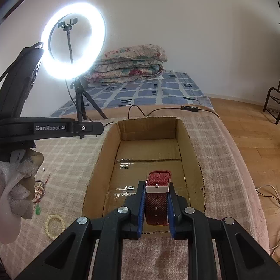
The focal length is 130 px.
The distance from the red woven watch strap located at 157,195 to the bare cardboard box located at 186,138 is 20 cm.
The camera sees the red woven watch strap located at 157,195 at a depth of 10 cm.
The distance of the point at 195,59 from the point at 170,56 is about 29 cm.
